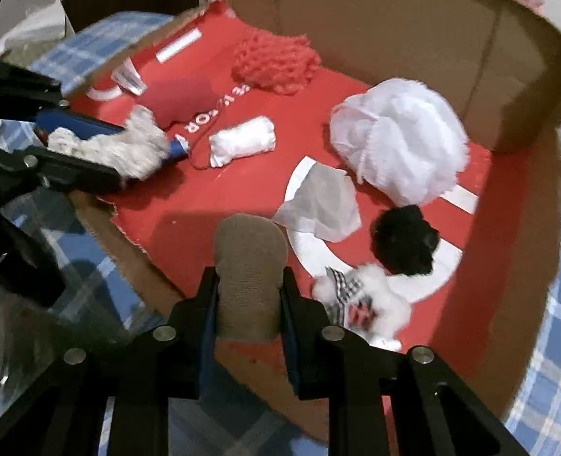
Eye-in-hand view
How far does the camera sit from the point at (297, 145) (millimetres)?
about 229 mm
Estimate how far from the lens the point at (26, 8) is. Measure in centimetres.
about 52.3 cm
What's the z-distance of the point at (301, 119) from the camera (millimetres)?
about 243 mm
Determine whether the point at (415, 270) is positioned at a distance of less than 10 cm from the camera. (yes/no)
no
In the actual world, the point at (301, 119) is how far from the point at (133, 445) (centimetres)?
about 24.8 cm
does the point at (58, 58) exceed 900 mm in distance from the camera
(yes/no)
no
